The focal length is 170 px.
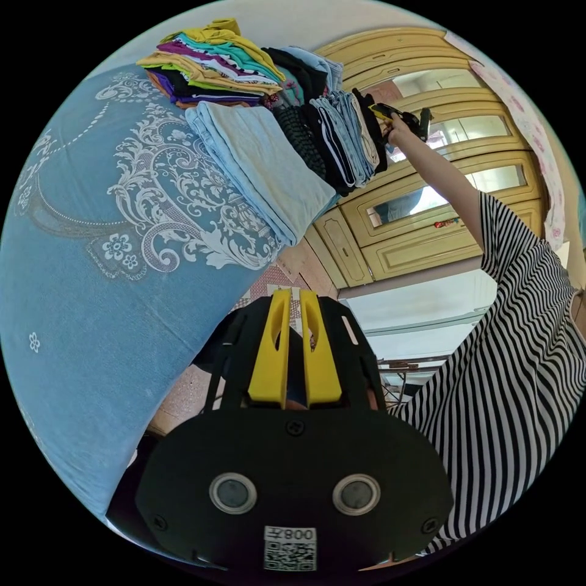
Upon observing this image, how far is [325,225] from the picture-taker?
1.31m

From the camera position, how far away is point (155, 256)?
0.17 meters

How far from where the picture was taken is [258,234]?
1.012ft

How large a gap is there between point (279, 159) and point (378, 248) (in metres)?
1.12

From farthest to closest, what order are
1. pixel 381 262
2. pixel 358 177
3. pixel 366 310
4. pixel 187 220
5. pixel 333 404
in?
pixel 366 310
pixel 381 262
pixel 358 177
pixel 187 220
pixel 333 404

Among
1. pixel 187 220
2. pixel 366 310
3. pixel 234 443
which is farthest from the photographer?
pixel 366 310

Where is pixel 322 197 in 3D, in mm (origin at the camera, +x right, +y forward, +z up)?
(82, 471, 306)

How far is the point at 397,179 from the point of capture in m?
0.82

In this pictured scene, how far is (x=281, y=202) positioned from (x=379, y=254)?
118.8 cm

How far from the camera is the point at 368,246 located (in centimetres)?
125.6

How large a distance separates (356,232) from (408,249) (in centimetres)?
42.2

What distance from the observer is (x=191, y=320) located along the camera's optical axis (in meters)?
0.20

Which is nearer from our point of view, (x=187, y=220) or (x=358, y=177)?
(x=187, y=220)

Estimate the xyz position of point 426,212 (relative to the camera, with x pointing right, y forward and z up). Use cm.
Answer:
(86.9, 85.9, 56.3)

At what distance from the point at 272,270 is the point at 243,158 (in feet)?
2.70

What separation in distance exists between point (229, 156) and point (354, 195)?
1.05 meters

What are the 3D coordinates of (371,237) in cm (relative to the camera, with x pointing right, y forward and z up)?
(57.7, 119.1, 46.0)

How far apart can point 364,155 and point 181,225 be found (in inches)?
24.13

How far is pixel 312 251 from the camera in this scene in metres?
1.51

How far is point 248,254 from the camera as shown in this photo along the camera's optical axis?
11.23 inches

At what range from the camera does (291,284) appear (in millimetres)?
1202

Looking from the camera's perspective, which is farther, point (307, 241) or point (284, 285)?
point (307, 241)

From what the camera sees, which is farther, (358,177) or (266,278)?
(266,278)
